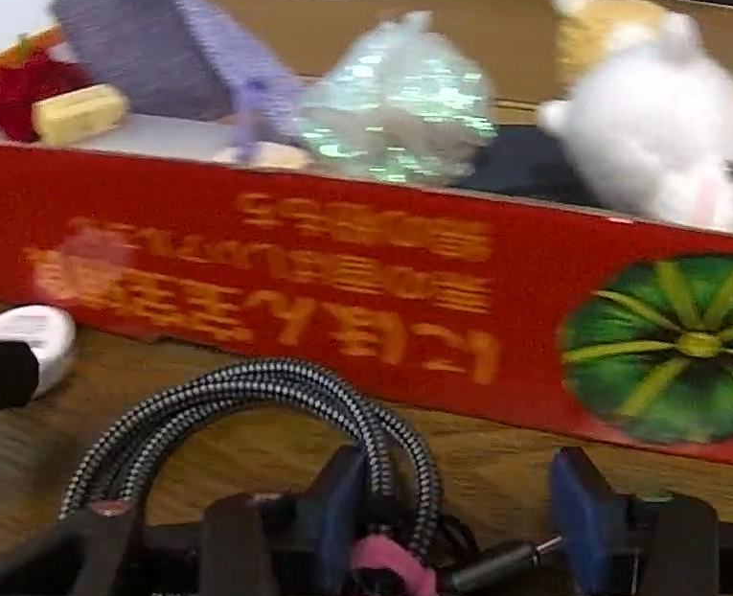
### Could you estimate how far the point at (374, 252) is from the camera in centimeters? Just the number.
16.4

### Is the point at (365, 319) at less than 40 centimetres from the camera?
Yes.

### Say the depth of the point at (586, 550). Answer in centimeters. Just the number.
9.6

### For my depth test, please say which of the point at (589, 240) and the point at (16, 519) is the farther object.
point at (16, 519)

